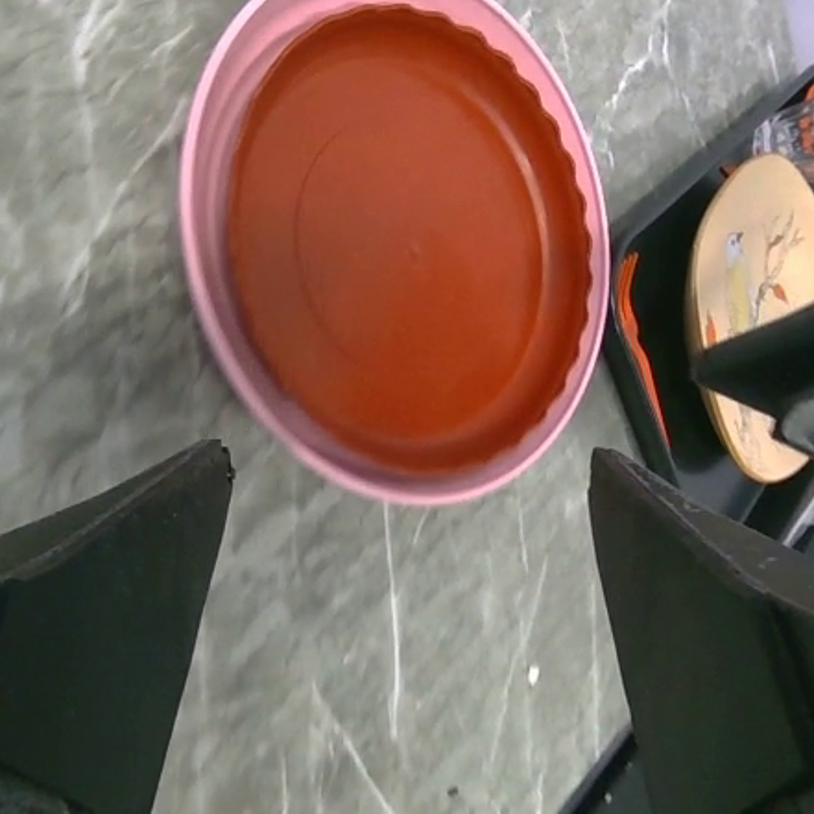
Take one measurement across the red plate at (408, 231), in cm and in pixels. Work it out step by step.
Actual size ~ 17.1 cm
Edges: (397, 6), (418, 471)
Size in the image = sqrt((418 - 397)**2 + (471 - 6)**2) = 465 px
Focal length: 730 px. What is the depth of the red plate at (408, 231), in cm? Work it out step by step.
Distance = focal length * actual size / size in the image = 730 * 17.1 / 465 = 26.8 cm
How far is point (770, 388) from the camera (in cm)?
27.7
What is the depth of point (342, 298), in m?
0.266
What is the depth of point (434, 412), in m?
0.293
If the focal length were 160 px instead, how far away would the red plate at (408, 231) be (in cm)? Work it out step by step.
Distance = focal length * actual size / size in the image = 160 * 17.1 / 465 = 5.9 cm
